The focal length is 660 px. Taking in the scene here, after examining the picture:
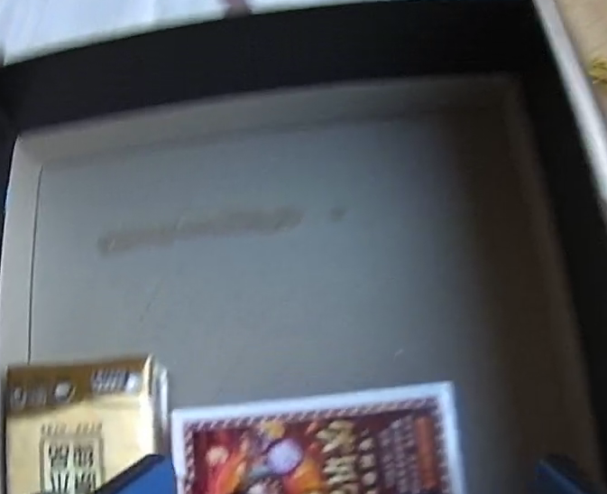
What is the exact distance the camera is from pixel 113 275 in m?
0.243

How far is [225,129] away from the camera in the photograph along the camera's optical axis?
0.252 m

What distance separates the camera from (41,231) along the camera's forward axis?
0.259 m

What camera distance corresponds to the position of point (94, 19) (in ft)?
0.948

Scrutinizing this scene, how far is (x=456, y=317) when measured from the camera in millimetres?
208

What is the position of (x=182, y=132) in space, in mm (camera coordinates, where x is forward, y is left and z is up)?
(256, 47, 45)

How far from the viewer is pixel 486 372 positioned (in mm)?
200

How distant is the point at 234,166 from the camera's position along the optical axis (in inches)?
9.63

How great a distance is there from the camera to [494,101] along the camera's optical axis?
23.1 cm

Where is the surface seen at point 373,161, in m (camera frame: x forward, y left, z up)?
(0.232, -0.024, 0.030)

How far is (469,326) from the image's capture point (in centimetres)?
20.6

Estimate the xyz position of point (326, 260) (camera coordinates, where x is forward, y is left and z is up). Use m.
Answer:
(0.224, -0.008, -0.004)
